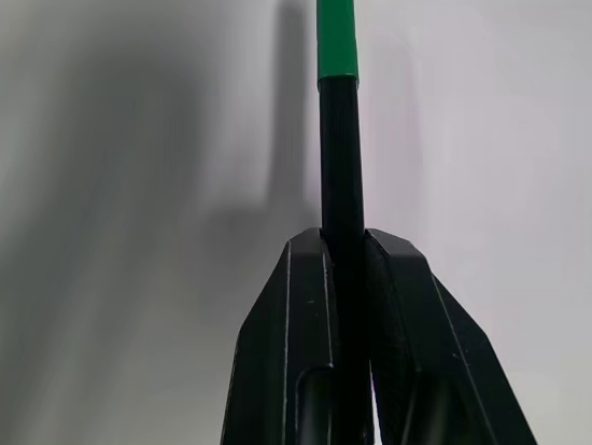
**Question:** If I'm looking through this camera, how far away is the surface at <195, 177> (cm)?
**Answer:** 13 cm

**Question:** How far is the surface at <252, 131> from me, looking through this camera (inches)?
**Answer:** 6 in

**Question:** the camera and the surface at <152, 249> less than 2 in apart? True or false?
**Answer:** false

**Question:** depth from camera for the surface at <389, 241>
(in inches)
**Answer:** 3 in

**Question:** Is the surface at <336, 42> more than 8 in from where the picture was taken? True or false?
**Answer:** false

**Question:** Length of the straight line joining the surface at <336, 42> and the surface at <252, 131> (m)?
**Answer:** 0.05 m

